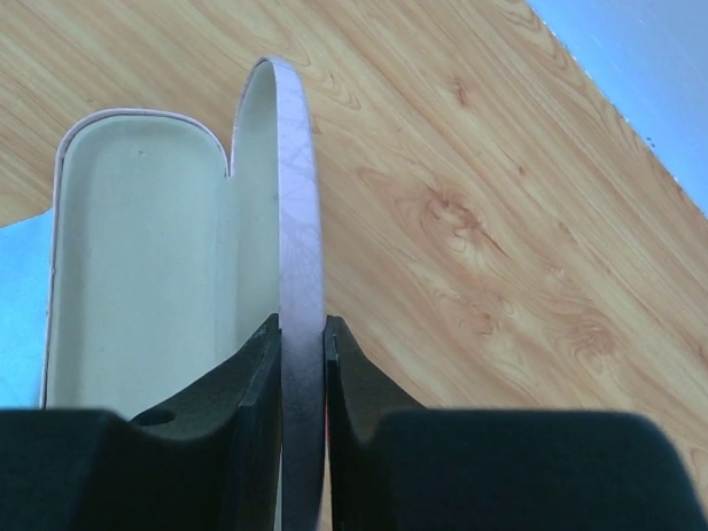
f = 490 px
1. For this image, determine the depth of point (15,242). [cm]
approximately 17.2 cm
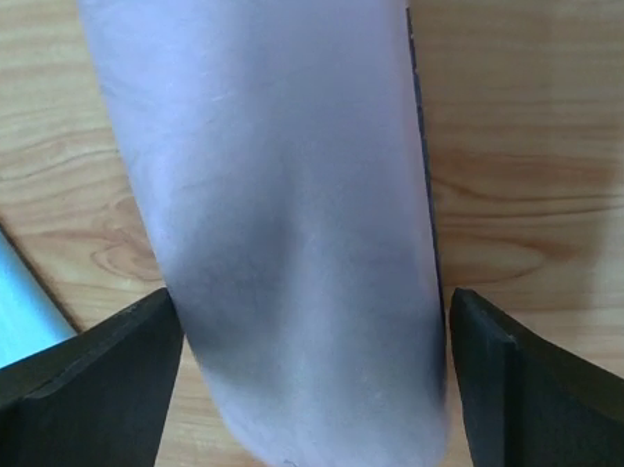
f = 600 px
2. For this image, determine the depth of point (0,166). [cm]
approximately 18.0 cm
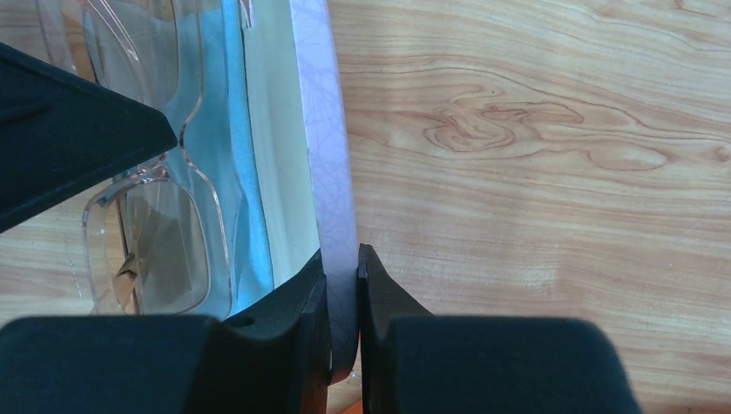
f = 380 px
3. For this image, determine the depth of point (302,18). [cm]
approximately 10.3 cm
